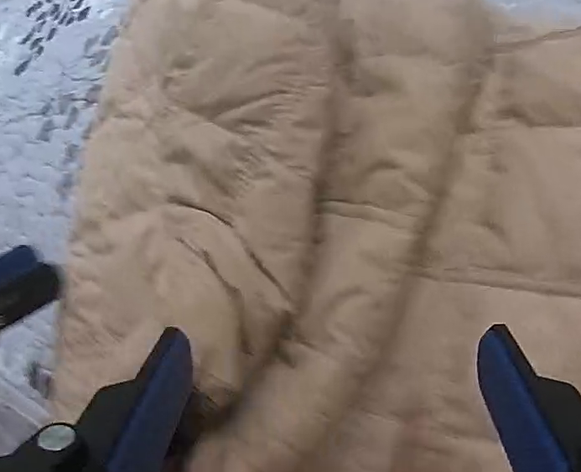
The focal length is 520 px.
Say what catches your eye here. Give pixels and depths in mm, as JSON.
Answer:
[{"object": "jacket", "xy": [502, 232], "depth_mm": 176}]

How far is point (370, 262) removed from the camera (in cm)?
17.9

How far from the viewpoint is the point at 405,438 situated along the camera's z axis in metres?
0.171

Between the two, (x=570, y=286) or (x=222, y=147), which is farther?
(x=222, y=147)

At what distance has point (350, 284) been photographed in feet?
0.585

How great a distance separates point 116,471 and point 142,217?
0.419ft

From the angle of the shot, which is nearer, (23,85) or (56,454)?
(56,454)

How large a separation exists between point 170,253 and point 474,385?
0.380 feet

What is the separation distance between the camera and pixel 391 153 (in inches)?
7.16

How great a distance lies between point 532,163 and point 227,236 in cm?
11.5

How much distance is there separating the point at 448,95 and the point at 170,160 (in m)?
0.108

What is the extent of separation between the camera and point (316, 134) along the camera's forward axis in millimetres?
179

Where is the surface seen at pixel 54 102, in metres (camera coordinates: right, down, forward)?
(-0.233, -0.125, 0.453)

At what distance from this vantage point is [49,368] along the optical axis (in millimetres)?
337

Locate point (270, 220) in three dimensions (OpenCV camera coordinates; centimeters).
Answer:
(-0.7, -0.5, 17.6)

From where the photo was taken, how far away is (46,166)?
0.418 m

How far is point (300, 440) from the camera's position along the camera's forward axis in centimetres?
16.9
